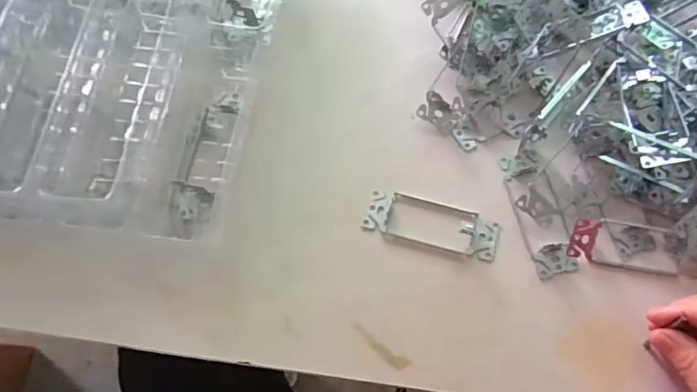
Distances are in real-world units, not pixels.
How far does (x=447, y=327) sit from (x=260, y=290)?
14.3 cm

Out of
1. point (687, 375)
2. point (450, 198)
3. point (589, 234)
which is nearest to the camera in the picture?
point (687, 375)

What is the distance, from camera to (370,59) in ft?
1.416

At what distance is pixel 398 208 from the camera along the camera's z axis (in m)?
0.392

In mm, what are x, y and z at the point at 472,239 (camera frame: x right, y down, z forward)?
(97, 34, 371)

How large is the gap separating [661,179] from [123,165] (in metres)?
0.388

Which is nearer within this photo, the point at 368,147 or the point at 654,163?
the point at 654,163

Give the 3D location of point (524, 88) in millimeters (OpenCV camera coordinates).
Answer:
(152, -93, 410)

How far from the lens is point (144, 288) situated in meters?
0.400

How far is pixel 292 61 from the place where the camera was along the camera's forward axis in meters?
0.426

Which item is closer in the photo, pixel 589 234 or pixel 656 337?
pixel 656 337

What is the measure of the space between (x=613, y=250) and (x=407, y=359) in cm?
18.1

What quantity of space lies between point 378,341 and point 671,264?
0.769 ft

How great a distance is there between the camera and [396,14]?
1.475ft

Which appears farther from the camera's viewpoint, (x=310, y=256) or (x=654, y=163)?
(x=310, y=256)

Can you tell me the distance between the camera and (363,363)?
13.84 inches

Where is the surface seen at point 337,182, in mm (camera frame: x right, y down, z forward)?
(-6, -11, 403)

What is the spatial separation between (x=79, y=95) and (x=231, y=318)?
0.183 meters

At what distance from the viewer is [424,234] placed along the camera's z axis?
0.381 meters

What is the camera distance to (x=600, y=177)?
1.214 feet

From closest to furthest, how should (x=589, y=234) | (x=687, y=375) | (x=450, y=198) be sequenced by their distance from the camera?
(x=687, y=375) → (x=589, y=234) → (x=450, y=198)

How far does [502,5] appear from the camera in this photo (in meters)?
0.389

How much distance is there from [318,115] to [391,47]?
90 mm
